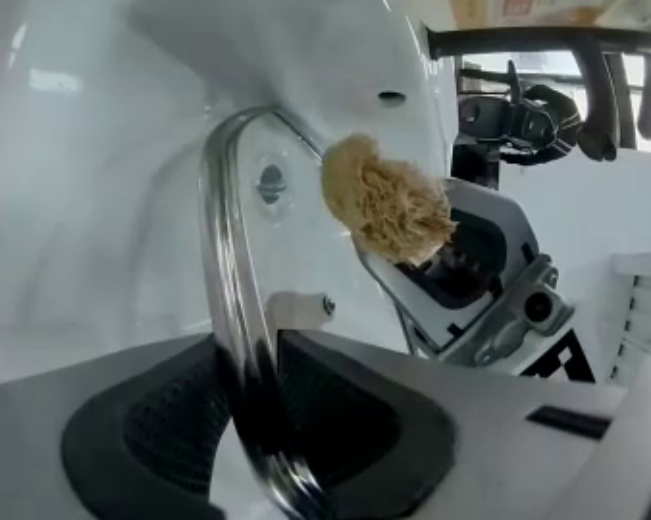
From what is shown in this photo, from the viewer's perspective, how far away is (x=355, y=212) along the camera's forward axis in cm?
14.5

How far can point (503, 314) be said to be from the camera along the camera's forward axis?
18.6cm

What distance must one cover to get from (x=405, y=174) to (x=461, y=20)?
0.10 meters

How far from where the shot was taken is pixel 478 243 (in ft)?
0.64

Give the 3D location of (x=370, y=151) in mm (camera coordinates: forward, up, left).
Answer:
(142, 54, -24)

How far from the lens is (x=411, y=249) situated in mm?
139

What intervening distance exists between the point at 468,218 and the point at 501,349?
0.296 ft

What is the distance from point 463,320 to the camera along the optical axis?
0.19 m

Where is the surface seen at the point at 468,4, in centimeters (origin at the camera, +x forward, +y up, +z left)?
(10.6, 11.6, -7.8)

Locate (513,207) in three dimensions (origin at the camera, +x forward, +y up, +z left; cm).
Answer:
(17.0, 2.7, -11.6)

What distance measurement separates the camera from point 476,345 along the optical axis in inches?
7.62

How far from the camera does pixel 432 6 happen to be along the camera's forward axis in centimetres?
11.4

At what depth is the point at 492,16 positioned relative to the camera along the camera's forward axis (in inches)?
4.43

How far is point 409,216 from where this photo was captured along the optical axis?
13.0cm
